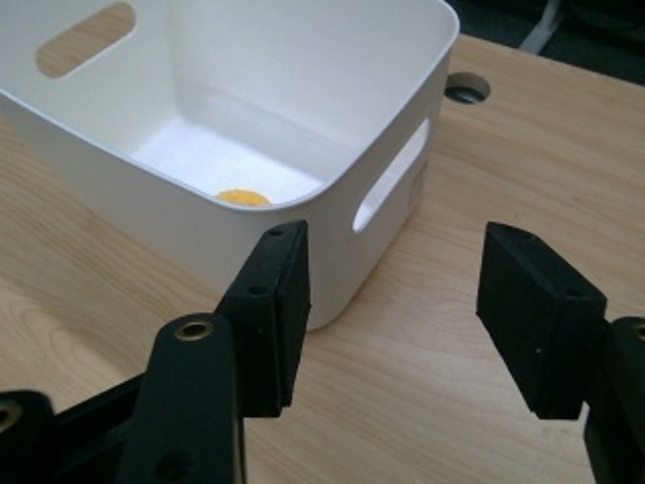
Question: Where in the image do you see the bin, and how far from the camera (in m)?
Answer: (166, 91), 0.395m

